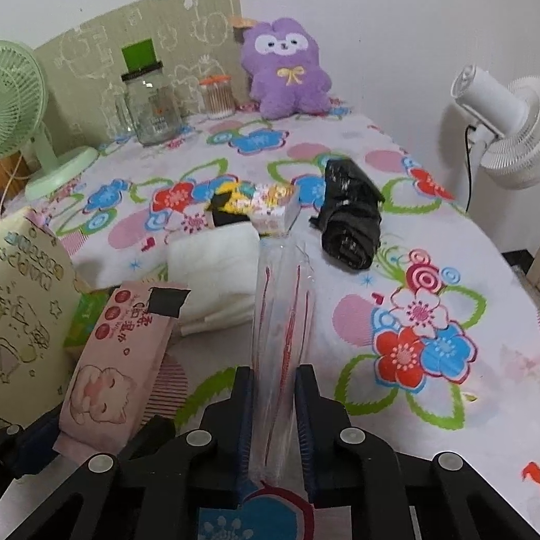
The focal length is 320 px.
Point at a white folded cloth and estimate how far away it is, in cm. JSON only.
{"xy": [214, 267], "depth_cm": 21.1}
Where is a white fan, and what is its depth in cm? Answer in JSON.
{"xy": [519, 128], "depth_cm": 42.4}
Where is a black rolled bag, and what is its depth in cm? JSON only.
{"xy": [351, 211], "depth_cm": 22.5}
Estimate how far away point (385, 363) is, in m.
0.174
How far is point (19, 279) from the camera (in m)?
0.151
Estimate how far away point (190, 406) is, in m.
0.172
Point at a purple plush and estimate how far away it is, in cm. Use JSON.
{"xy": [287, 68], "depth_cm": 41.6}
